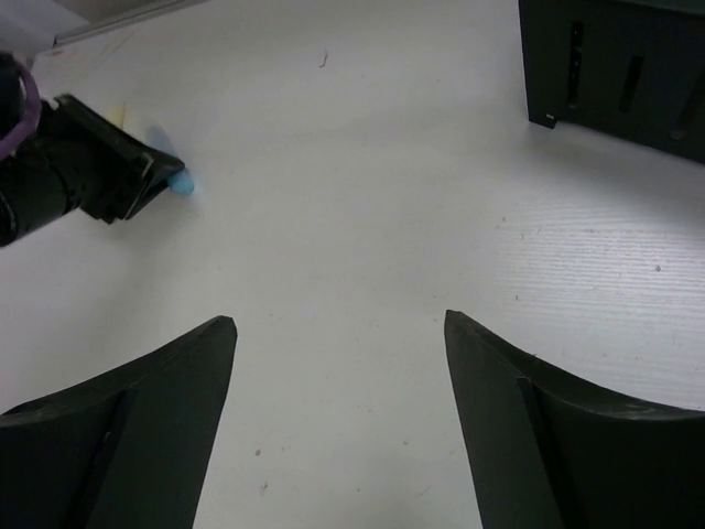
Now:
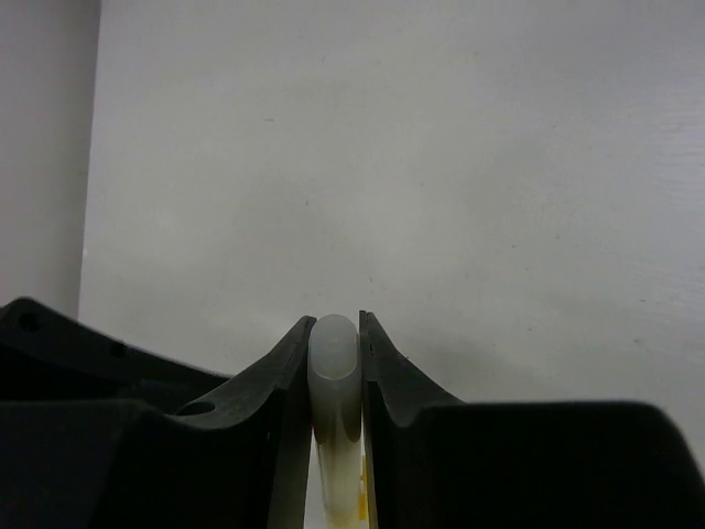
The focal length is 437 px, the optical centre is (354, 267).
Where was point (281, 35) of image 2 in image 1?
[201, 152]
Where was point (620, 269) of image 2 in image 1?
[423, 280]
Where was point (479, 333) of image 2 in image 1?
[349, 334]
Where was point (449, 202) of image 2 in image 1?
[325, 254]
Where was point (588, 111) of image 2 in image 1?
[399, 199]
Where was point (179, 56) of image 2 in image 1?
hidden
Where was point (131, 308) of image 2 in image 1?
[16, 386]
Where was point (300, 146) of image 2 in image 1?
[214, 226]
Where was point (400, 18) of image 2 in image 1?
[289, 147]
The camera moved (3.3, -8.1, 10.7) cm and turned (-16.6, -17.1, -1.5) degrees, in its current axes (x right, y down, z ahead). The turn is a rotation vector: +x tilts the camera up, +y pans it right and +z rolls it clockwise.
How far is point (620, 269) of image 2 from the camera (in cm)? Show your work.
In image 1: (423, 280)
Lens distortion: small
With the camera's turn undone = (423, 280) rotated by (16.6, 17.1, 1.5) degrees = (575, 148)
Disparity in y = 148 - 269 = -121 px
Pixels from centre = 148 - 267 = -119 px
Depth = (focal length * move down - pixels from centre * move ahead) / disparity = (437 * (-8.1) - (-119) * 10.7) / (-121) = (-3539.7 - (-1273.3)) / (-121) = -2266.4 / (-121) = 18.7 cm
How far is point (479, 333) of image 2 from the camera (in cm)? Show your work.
In image 1: (349, 334)
Lens distortion: small
With the camera's turn undone = (349, 334) rotated by (16.6, 17.1, 1.5) degrees = (484, 207)
Disparity in y = 207 - 333 = -126 px
Pixels from centre = 207 - 267 = -60 px
Depth = (focal length * move down - pixels from centre * move ahead) / disparity = (437 * (-8.1) - (-60) * 10.7) / (-126) = (-3539.7 - (-642)) / (-126) = -2897.7 / (-126) = 23.0 cm
